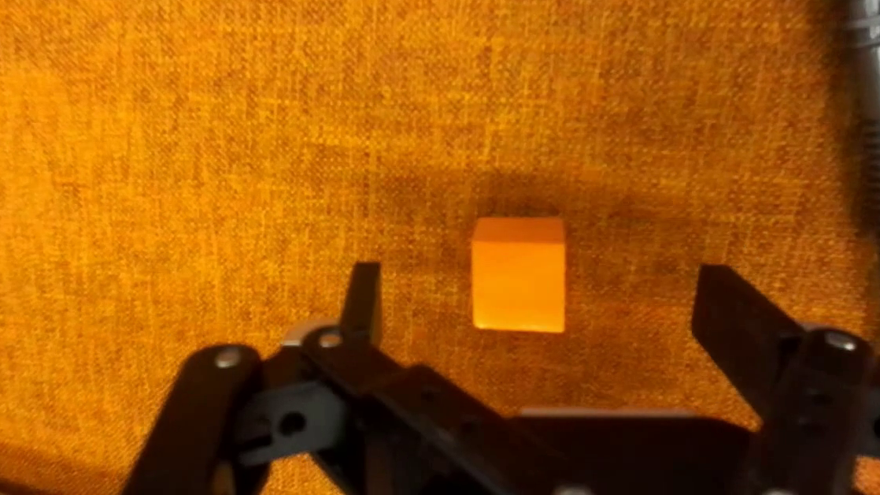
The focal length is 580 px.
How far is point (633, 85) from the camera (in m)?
0.16
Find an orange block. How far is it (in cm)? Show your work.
Pixel: (519, 275)
Opposite edges: (518, 217), (518, 331)
Apparent size = 331 - 217 = 114 px
Physical size ≈ 3.2 cm
Depth = focal length · physical size / apparent size = 580 · 3.2 / 114 = 16.3 cm
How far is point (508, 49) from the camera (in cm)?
16.1
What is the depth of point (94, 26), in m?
0.18
